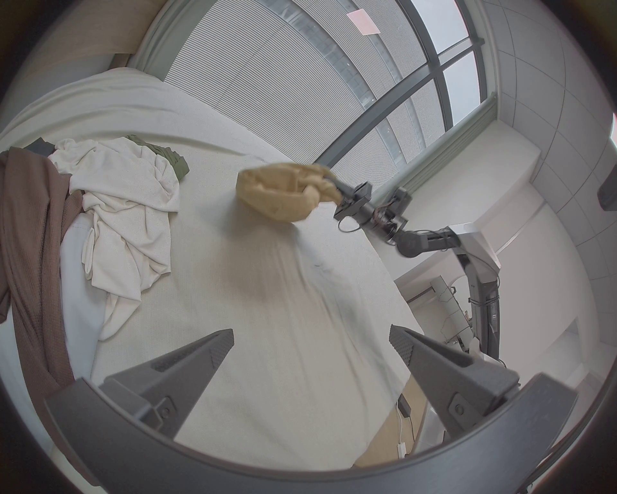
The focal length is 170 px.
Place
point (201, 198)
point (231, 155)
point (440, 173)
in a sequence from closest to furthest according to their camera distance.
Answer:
point (201, 198)
point (231, 155)
point (440, 173)

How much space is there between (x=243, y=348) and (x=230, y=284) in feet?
0.327

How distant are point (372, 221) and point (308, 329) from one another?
271 millimetres

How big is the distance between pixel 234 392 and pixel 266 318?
12.3cm

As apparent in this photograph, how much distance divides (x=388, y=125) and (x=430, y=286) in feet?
6.817

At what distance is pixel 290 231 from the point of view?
1.559ft

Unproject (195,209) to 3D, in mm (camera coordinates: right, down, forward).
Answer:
(-212, -72, 273)

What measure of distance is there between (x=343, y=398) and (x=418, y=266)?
1.990 meters

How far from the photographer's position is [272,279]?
323 millimetres

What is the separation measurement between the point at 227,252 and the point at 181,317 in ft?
0.453

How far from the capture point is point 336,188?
336 millimetres

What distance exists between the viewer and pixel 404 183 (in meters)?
1.651

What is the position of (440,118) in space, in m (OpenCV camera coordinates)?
(1.442, -1.399, 1.215)

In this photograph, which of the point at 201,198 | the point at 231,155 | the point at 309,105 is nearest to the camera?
the point at 201,198

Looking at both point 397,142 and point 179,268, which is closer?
point 179,268

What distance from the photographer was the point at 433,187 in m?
1.683

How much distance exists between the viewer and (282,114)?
100.5 centimetres

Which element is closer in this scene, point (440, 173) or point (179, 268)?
point (179, 268)

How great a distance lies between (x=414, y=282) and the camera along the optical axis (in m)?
2.133

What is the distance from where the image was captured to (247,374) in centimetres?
17.7

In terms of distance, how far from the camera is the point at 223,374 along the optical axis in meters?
0.158

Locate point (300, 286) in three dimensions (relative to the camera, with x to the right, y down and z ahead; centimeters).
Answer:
(-1.6, 8.7, 36.8)
